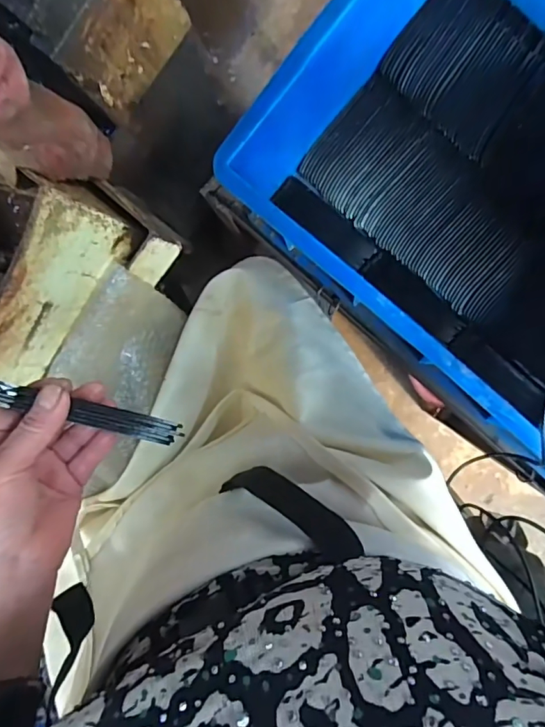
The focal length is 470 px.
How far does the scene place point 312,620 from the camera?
0.162 m

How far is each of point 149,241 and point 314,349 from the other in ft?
0.625

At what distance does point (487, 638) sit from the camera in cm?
15.2

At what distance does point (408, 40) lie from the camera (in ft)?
1.616

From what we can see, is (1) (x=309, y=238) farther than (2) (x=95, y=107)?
No

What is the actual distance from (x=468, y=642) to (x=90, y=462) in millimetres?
272

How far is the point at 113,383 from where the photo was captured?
1.665 feet

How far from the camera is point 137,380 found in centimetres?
52.1

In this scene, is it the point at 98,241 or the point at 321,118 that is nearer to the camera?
the point at 98,241

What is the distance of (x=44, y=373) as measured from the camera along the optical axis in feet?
1.501

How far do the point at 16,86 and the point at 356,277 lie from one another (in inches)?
11.49

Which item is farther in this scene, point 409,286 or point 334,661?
point 409,286

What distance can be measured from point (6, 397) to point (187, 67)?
58.9 centimetres

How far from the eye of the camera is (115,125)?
2.148 ft

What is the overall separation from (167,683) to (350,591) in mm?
71

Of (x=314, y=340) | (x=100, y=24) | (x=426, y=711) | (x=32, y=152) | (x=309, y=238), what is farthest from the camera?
(x=100, y=24)

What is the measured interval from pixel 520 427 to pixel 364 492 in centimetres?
13.7

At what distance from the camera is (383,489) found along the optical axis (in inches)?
14.22

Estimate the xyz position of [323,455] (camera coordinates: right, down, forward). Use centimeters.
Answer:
(4.2, 7.7, 38.6)

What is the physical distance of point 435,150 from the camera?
50.9 cm

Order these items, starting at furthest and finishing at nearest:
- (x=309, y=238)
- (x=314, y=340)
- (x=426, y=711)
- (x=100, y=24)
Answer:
1. (x=100, y=24)
2. (x=314, y=340)
3. (x=309, y=238)
4. (x=426, y=711)

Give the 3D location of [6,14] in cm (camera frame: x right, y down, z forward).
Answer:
(-28.1, -36.7, 52.1)

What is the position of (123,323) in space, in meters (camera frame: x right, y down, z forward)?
(-0.154, -0.041, 0.495)
